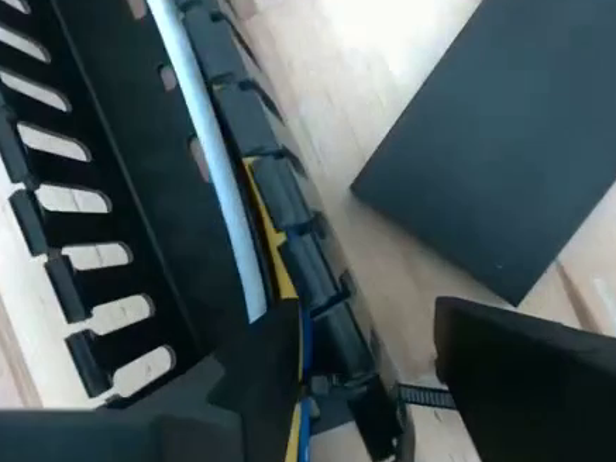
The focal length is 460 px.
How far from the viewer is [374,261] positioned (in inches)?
4.72

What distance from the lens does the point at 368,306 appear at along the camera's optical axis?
0.394 feet

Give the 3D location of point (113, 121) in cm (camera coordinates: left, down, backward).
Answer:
(5.5, -3.1, -13.1)

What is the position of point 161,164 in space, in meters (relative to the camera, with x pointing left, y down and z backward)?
(0.041, -0.019, -0.129)

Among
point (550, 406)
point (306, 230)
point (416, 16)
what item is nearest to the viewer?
point (550, 406)

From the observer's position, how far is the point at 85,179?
11.8cm

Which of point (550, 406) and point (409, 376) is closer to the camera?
point (550, 406)

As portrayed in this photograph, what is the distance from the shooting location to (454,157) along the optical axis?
11.3 cm

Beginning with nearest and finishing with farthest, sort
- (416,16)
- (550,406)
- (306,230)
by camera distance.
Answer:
1. (550,406)
2. (306,230)
3. (416,16)

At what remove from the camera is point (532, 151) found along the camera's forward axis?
110 mm

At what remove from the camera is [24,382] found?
0.139m

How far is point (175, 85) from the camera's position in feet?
0.418

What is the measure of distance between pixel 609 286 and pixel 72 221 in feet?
0.431

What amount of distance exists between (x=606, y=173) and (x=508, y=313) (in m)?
0.047

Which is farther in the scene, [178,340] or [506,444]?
[178,340]

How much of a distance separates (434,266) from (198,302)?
6.5 centimetres

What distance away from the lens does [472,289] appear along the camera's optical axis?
0.115m

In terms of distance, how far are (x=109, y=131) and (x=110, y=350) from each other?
0.063 metres

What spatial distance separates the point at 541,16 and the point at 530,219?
4.9cm

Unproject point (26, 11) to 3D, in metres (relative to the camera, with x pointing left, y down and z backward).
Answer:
(0.076, -0.059, -0.125)

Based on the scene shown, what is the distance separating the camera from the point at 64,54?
0.424 ft

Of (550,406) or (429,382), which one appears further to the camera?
(429,382)

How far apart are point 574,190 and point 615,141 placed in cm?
1.5
